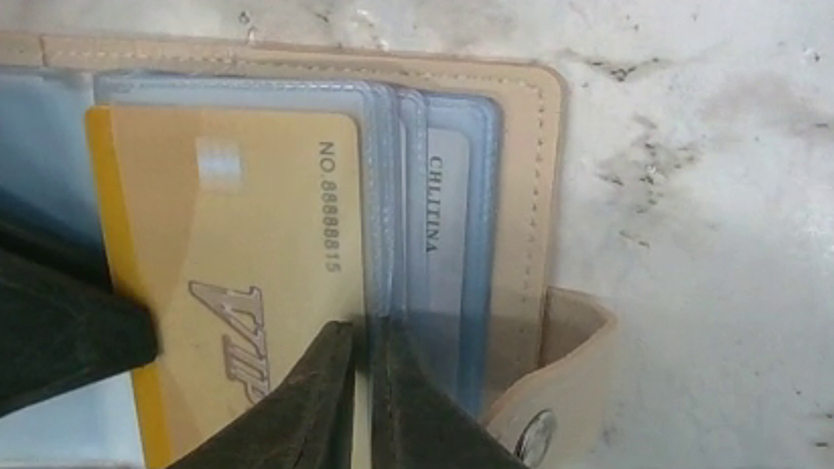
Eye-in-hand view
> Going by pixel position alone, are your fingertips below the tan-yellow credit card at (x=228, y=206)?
Yes.
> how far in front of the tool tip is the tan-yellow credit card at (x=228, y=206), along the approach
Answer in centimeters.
In the gripper's forward direction, the gap from the tips to the tan-yellow credit card at (x=228, y=206) measures 2.0 cm.
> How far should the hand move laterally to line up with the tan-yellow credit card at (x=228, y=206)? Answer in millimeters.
To be in line with the tan-yellow credit card at (x=228, y=206), the fingertips should slide 26 mm to the left.
